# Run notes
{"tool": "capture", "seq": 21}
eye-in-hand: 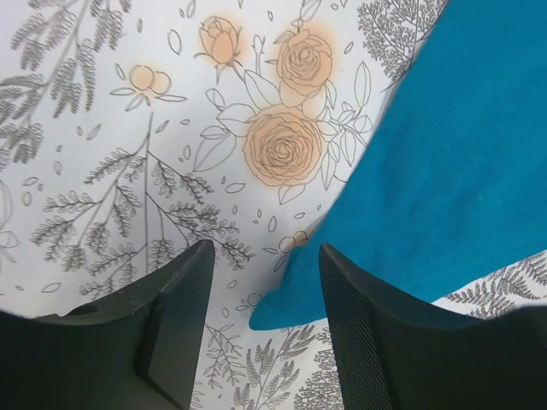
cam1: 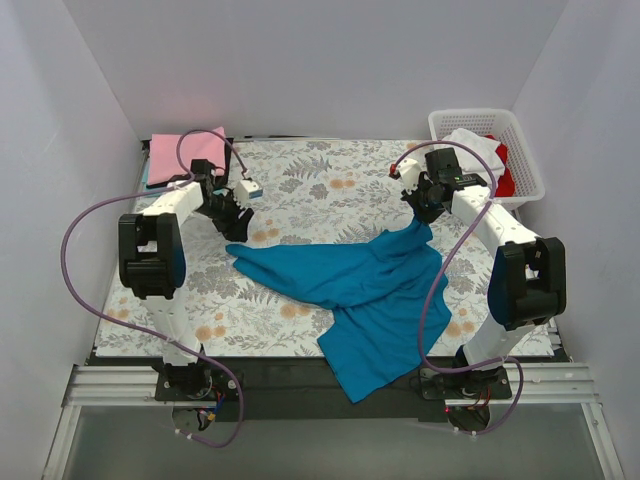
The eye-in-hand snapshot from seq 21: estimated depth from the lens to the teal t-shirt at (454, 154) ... 174 millimetres.
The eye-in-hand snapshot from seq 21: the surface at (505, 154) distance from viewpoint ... 177 millimetres.
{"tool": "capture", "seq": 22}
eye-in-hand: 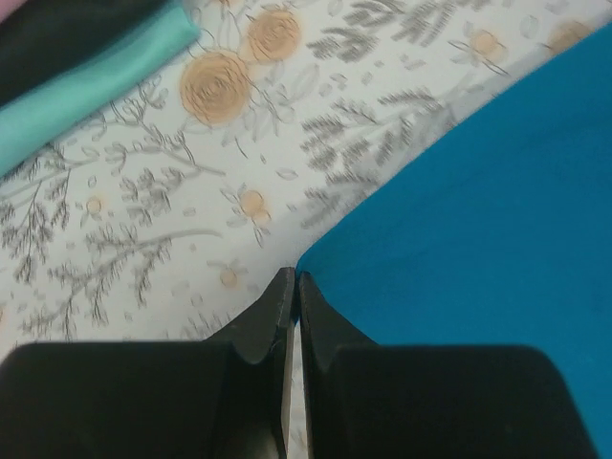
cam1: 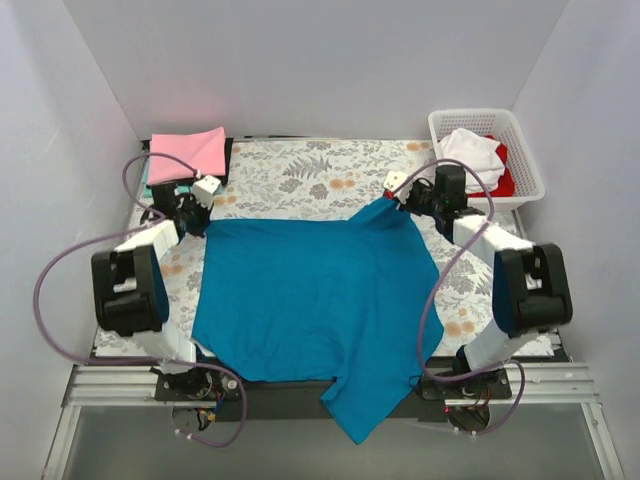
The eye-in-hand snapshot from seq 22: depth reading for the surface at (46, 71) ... 189 millimetres.
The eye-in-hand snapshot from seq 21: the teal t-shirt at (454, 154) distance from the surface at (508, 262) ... 75 millimetres.
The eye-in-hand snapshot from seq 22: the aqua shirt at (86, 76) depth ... 196 millimetres.
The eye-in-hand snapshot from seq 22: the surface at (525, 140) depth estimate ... 162 millimetres.
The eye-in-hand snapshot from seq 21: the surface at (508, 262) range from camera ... 191 millimetres.
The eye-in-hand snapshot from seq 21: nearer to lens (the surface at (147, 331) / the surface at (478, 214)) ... The surface at (147, 331).
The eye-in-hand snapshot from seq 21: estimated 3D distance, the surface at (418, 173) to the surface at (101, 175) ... 159 millimetres.
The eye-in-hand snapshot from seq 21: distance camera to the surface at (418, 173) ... 175 millimetres.
